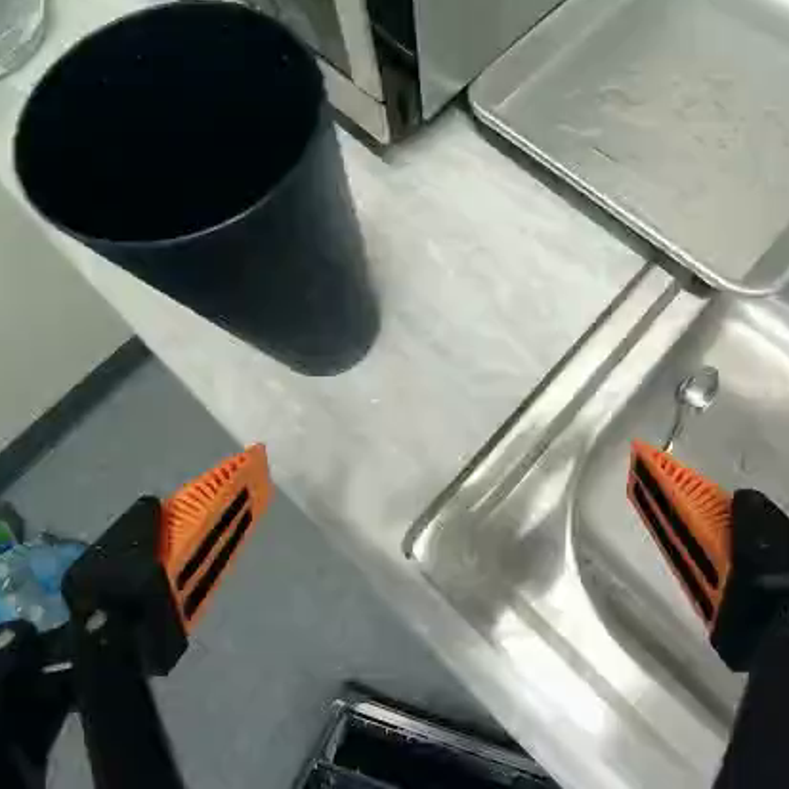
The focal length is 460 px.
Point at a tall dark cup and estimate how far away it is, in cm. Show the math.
Position in the image: (283, 255)
Opposite edges: (159, 291), (304, 46)
Size in the image = sqrt((304 - 159)**2 + (291 - 46)**2) = 285 px
True size ~ 8.7 cm
Distance = focal length * true size / size in the image = 460 * 8.7 / 285 = 14.0 cm
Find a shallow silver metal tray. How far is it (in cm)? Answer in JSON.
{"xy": [705, 102], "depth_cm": 31.9}
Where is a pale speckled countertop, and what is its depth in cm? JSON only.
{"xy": [467, 237], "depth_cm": 29.9}
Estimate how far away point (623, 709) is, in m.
0.225
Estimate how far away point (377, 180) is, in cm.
31.2
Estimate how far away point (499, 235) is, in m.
0.298
